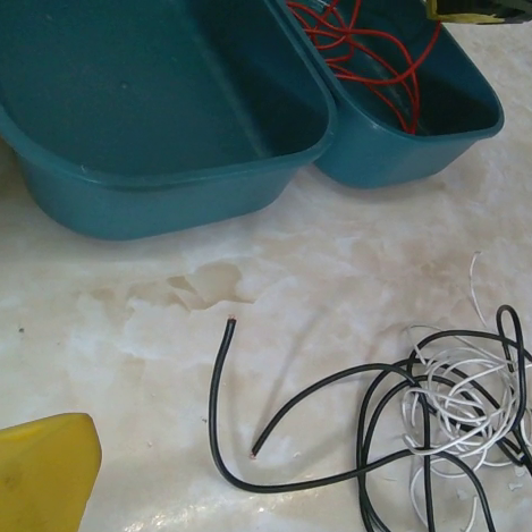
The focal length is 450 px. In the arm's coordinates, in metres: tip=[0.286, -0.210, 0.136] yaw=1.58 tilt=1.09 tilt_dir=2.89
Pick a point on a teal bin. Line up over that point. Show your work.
Teal bin: at (151, 116)
Where the gripper would land: (190, 499)
Gap right in the picture: about -0.058 m
Gap up in the picture: about 0.208 m
Picture right, in the arm's axes = (cos(yaw), sin(yaw)) = (cos(1.58), sin(1.58)) = (-0.009, 1.000)
Picture up, in the arm's axes = (-sin(yaw), cos(yaw)) = (-1.000, -0.009)
Move = gap right * picture right + gap up * picture up = -0.058 * (-0.009, 1.000) + 0.208 * (-1.000, -0.009) = (-0.207, -0.060) m
Goal = tip + move = (0.286, -0.210) + (-0.207, -0.060) = (0.079, -0.270) m
Length of the move = sqrt((-0.207)^2 + (-0.060)^2) = 0.216 m
Already lined up (within 0.02 m)? 0.216 >= 0.02, so no
